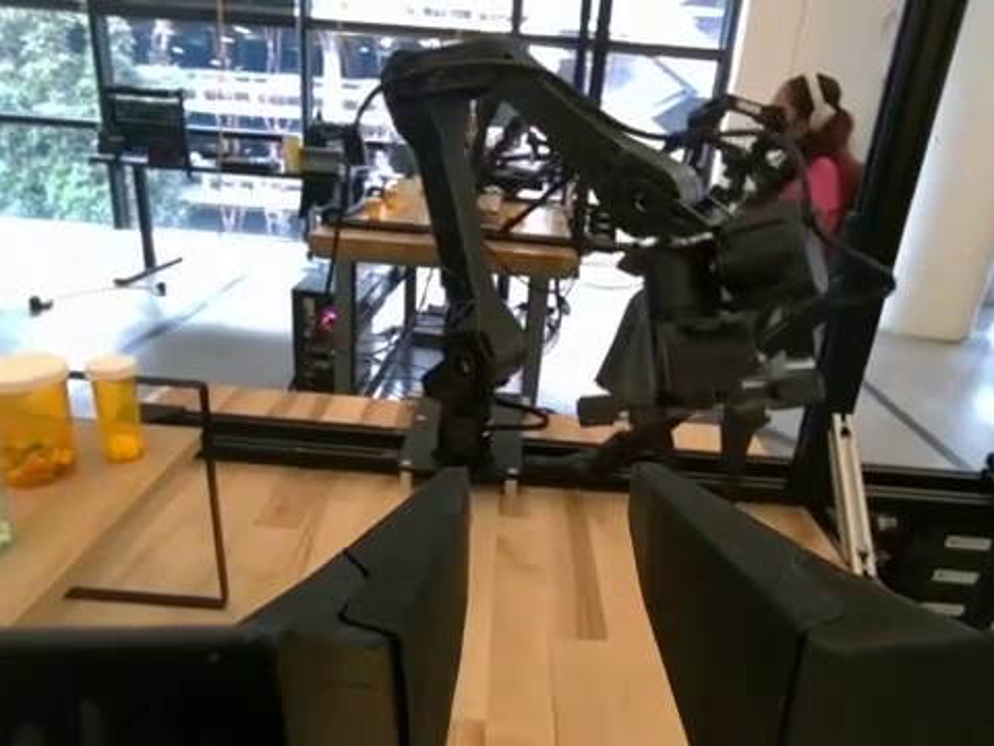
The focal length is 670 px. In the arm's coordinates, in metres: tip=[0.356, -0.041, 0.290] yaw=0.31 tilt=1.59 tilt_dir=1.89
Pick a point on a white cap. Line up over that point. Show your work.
White cap: pixel (9, 374)
Where the gripper would land: below the image
Offset right in the image ≈ -0.261 m
Offset up in the image ≈ 0.237 m
Image right, in the arm's axes = (cos(yaw), sin(yaw)) = (cos(0.31), sin(0.31)) = (0.952, 0.305)
Image up, in the arm's axes = (-sin(yaw), cos(yaw)) = (-0.305, 0.952)
Move = offset right · image right + offset up · image up = -0.261 · (0.952, 0.305) + 0.237 · (-0.305, 0.952) = (-0.321, 0.146) m
Goal = tip + move = (0.356, -0.041) + (-0.321, 0.146) = (0.035, 0.105) m
Length of the move = √((-0.321)² + 0.146²) = 0.353 m
Lined up to begin with (within 0.02 m)? 0.353 ≥ 0.02, so no
